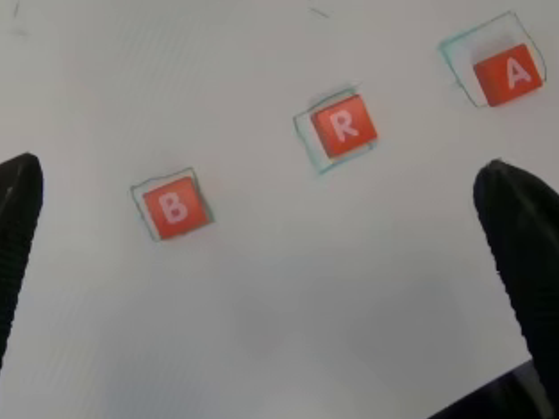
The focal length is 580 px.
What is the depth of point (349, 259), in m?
0.359
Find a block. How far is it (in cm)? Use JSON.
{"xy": [508, 73], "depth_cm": 35.4}
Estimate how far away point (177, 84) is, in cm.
35.7
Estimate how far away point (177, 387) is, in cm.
35.0
